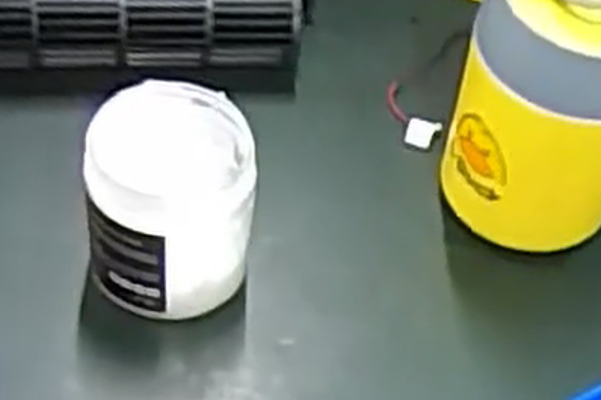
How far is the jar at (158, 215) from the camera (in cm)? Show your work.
Edges: (168, 81), (168, 322)
Physical span ≈ 11.1 cm
Span in the image = 322 - 81 = 241 px
Focal length ≈ 1150 px
Depth = focal length * physical span / span in the image = 1150 * 11.1 / 241 = 53.0 cm
